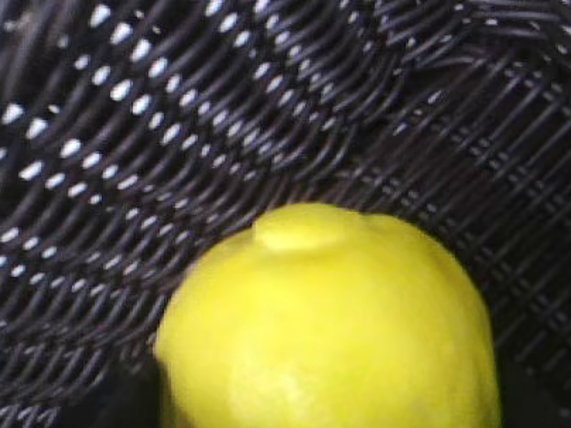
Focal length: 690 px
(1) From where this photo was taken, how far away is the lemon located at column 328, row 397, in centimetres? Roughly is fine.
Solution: 10 cm
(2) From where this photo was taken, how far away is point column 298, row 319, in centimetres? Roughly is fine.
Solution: 10 cm
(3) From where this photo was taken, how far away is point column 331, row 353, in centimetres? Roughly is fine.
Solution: 10 cm
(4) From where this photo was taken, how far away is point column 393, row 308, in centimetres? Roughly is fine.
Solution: 10 cm
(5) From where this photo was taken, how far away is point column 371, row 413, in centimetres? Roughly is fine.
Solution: 10 cm
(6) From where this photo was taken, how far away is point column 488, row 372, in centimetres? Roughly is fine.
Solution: 11 cm
